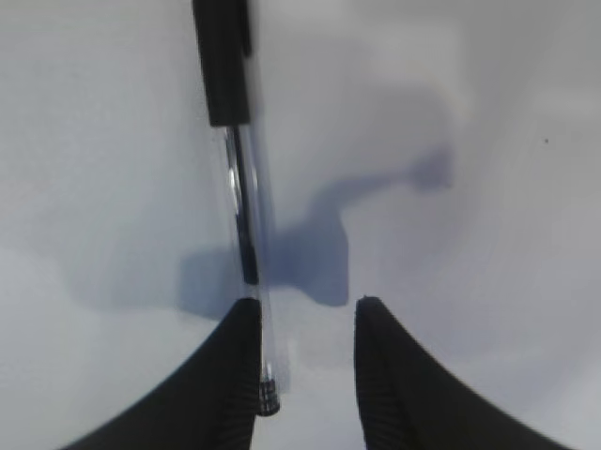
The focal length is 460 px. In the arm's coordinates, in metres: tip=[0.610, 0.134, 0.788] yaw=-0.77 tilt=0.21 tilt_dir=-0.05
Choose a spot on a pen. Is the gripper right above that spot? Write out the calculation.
Pen: pixel (222, 19)
Spot straight below the gripper: (302, 311)
Error right in the image: about -0.019 m
Error up in the image: about 0.077 m
Image right, in the arm's axes = (cos(yaw), sin(yaw)) = (cos(-0.77), sin(-0.77)) = (0.718, -0.696)
Image up, in the arm's axes = (-sin(yaw), cos(yaw)) = (0.696, 0.718)
Move = error right * image right + error up * image up = -0.019 * (0.718, -0.696) + 0.077 * (0.696, 0.718) = (0.040, 0.069) m
Goal = tip + move = (0.610, 0.134) + (0.040, 0.069) = (0.650, 0.203) m
Distance to move = sqrt(0.040^2 + 0.069^2) = 0.080 m
Lined up (within 0.02 m)? 0.080 >= 0.02, so no
